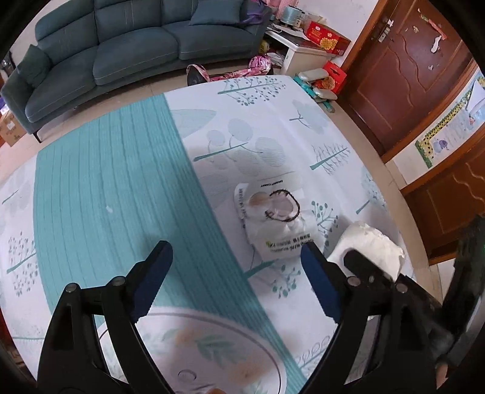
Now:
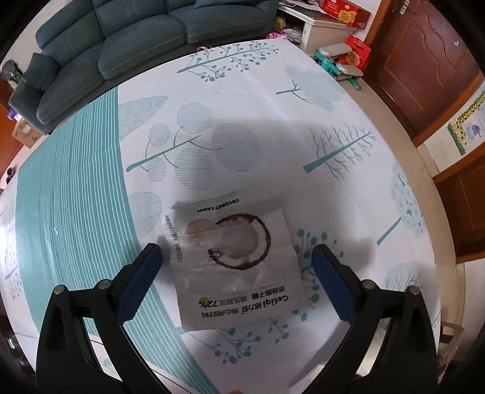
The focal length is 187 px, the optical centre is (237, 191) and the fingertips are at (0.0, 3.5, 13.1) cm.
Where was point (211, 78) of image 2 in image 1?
[245, 103]
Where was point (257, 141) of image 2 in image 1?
[282, 149]
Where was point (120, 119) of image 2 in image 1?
[176, 121]
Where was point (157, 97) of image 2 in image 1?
[207, 110]
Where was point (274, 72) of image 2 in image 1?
[286, 104]
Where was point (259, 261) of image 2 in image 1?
[295, 217]
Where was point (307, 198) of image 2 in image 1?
[314, 183]
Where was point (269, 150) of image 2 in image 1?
[290, 155]
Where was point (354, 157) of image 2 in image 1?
[337, 162]
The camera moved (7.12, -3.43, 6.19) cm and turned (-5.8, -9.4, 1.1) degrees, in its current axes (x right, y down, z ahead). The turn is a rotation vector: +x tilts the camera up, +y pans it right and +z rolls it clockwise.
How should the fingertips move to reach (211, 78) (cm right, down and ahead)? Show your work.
Same point in image 1: (245, 103)
Lens distortion: too large to triangulate
Depth by eye ≈ 15.9 cm
Right of the camera ≈ -2.7 cm
Down from the camera ≈ -11.2 cm
Offset = (right, down, depth) − fingertips = (-2.7, -11.2, 15.9) − (0.0, 3.5, 13.1) = (-2.7, -14.7, 2.8) cm
Would closing now pinch that exact spot? no
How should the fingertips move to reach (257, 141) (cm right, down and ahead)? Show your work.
Same point in image 1: (282, 149)
Lens distortion: small
Corrected for the turn = (282, 149) rotated by (5.8, 9.4, -1.1) degrees = (317, 124)
Disparity in x = 317 − 257 = 60 px
Pixels from centre = 317 − 237 = 80 px
Depth = (focal length × move right − pixels from centre × move ahead) ÷ disparity = (187 × 7.12 − 80 × 6.19) ÷ 60 = (1331.44 − 495.2) ÷ 60 = 836.24 ÷ 60 = 13.9 cm
Right of the camera ≈ 1.5 cm
Down from the camera ≈ -3.9 cm
Offset = (right, down, depth) − fingertips = (1.5, -3.9, 13.9) − (0.0, 3.5, 13.1) = (1.5, -7.4, 0.8) cm
Would closing now pinch that exact spot? no
